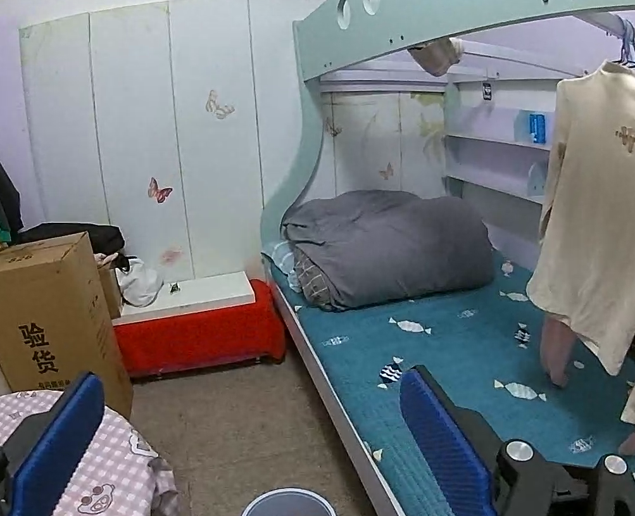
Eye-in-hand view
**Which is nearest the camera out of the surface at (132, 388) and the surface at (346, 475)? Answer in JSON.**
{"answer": "surface at (346, 475)"}

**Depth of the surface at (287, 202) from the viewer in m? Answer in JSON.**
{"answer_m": 2.03}

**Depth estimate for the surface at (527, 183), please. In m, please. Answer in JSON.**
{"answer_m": 1.61}

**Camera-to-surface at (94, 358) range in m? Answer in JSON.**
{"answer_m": 1.25}

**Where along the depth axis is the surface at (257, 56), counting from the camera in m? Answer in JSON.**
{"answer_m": 1.76}

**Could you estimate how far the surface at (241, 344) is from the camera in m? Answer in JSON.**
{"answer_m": 1.81}

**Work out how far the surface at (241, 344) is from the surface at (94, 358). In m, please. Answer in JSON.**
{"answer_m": 0.73}

